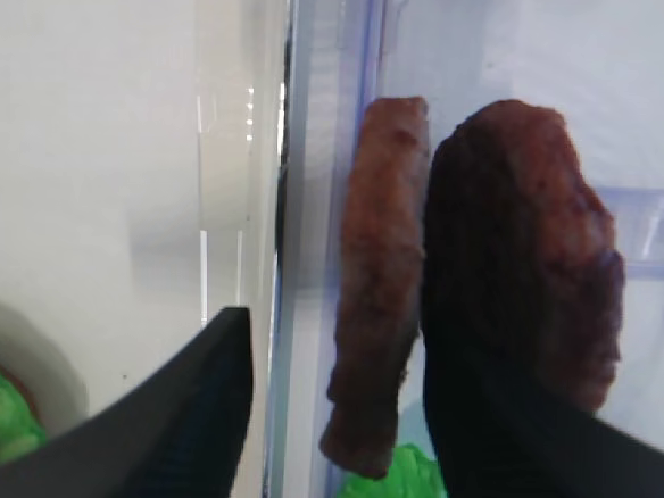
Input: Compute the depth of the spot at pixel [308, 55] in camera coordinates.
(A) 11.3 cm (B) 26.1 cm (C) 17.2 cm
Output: (C)
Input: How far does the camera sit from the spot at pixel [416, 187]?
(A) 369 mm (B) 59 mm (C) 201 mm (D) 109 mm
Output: (D)
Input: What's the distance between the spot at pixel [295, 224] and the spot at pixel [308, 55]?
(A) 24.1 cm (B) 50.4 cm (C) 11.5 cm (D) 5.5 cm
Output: (D)
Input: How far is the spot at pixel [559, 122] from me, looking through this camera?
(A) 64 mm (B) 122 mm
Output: (B)
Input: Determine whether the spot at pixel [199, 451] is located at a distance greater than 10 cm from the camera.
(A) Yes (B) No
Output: (B)
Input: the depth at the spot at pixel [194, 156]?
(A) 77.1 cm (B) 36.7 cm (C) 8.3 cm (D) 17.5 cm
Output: (D)
